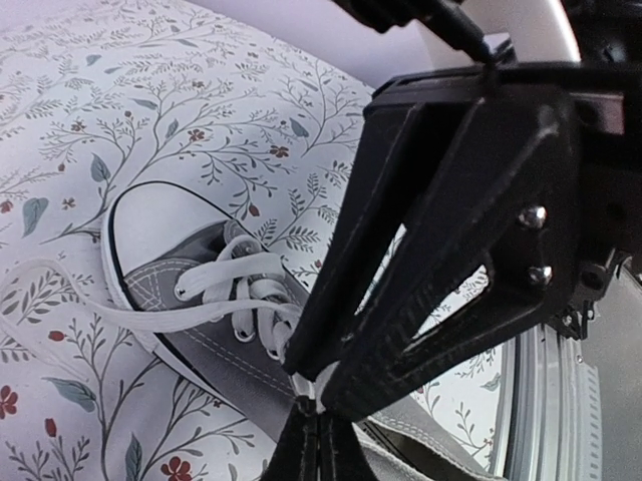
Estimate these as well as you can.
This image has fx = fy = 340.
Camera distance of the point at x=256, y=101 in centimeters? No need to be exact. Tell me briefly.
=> The camera is 34 cm from the point at x=256, y=101.
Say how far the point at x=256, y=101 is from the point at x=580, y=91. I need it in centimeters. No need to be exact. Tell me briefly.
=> I get 33 cm.
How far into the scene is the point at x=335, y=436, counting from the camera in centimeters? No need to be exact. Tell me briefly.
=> Roughly 7 cm from the viewpoint.
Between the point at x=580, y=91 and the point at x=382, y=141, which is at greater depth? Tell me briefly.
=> The point at x=382, y=141, it's more distant.
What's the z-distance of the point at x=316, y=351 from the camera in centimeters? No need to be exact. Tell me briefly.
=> Somewhere near 8 cm.
